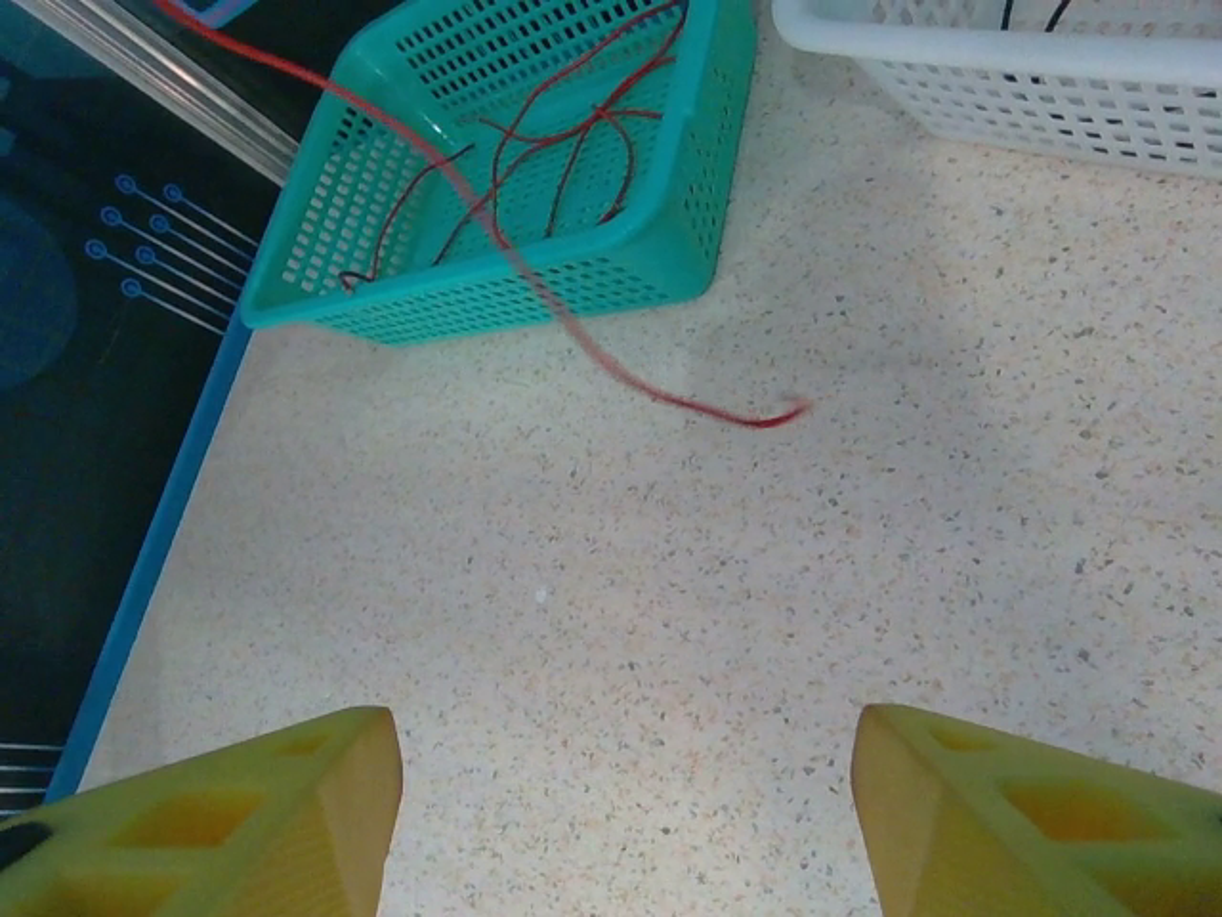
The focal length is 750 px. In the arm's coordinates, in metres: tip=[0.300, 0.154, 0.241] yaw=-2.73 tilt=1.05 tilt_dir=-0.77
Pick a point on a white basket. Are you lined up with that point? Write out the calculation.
White basket: pixel (1083, 75)
Where the gripper would land if lowered vertically: (979, 809)
Error right in the picture ≈ 0.092 m
Error up in the picture ≈ 0.200 m
Picture right, in the arm's axes = (cos(yaw), sin(yaw)) = (cos(-2.73), sin(-2.73)) = (-0.916, -0.400)
Picture up, in the arm's axes = (-sin(yaw), cos(yaw)) = (0.400, -0.916)
Move = error right × picture right + error up × picture up = 0.092 × (-0.916, -0.400) + 0.200 × (0.400, -0.916) = (-0.004, -0.220) m
Target = tip + move = (0.300, 0.154) + (-0.004, -0.220) = (0.296, -0.066) m
Distance to move = √((-0.004)² + (-0.220)²) = 0.220 m
Lined up (within 0.02 m)? 0.220 ≥ 0.02, so no
